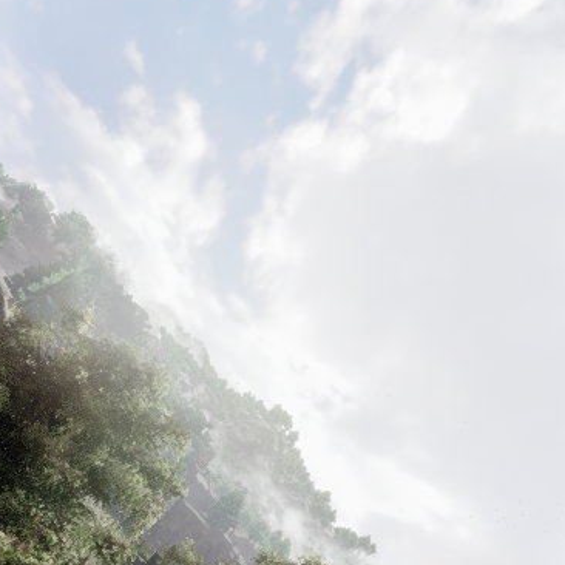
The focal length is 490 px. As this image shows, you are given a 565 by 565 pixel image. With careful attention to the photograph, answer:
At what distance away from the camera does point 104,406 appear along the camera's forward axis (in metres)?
12.8

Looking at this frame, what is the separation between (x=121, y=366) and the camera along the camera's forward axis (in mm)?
12999

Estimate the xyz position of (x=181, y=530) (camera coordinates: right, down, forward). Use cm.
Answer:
(-1030, 2465, 4625)

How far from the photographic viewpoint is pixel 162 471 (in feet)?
48.1

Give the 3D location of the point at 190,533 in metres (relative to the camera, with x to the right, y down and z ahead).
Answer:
(-9.40, 25.01, 46.39)

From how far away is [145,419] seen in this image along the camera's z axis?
12764mm

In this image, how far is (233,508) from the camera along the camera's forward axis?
7183 centimetres

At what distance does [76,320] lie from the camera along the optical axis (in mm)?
15198

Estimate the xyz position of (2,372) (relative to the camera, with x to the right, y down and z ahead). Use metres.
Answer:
(-7.02, 2.27, 11.57)

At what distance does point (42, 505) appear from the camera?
31.6ft

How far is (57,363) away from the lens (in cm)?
1276

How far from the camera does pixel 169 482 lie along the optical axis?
14431mm
